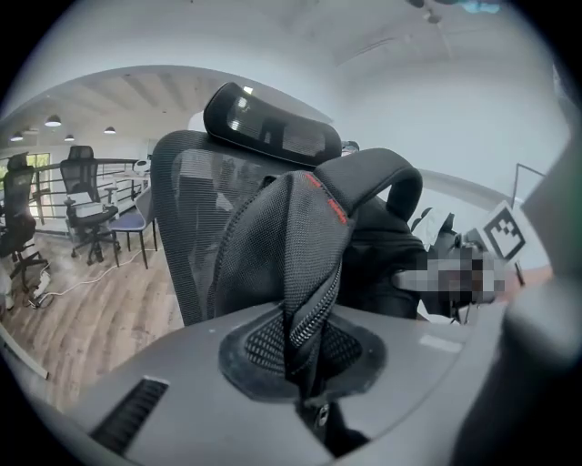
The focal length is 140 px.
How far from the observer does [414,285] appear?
0.126 m

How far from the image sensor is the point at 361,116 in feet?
5.064

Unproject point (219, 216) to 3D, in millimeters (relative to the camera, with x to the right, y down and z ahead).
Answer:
(-141, -30, 247)

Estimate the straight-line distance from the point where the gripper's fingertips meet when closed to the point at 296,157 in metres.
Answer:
0.335

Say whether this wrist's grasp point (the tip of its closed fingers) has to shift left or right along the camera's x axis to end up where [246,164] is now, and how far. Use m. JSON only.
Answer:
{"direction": "left", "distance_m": 0.107}

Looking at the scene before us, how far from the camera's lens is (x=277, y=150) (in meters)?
0.307

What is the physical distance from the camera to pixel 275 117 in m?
0.282

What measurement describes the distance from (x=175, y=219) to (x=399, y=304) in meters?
0.370

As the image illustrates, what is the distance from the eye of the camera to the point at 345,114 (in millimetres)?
1787

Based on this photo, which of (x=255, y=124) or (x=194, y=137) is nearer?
(x=194, y=137)

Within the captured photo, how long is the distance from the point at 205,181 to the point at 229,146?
91 millimetres

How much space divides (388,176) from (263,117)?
0.303 m

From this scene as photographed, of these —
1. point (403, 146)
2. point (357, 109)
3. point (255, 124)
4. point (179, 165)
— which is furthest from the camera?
point (357, 109)

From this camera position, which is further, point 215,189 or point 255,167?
point 255,167

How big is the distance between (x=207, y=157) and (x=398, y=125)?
6.676ft

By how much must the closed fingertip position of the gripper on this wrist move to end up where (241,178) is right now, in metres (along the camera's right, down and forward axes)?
(-0.115, -0.165, 0.159)

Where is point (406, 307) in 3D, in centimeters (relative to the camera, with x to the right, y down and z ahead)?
(14.7, 9.8, 13.4)

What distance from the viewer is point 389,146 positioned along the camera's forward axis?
1291mm

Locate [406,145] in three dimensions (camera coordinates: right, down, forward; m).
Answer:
(1.270, -0.969, 1.121)

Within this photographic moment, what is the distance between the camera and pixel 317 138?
33.6cm

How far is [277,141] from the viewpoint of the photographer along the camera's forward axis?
0.298 m

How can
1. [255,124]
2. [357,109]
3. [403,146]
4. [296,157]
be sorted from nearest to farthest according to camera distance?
1. [255,124]
2. [296,157]
3. [403,146]
4. [357,109]

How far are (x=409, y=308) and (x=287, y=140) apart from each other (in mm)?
409

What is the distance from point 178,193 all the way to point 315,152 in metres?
0.339

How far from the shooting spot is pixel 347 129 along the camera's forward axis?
178.6cm
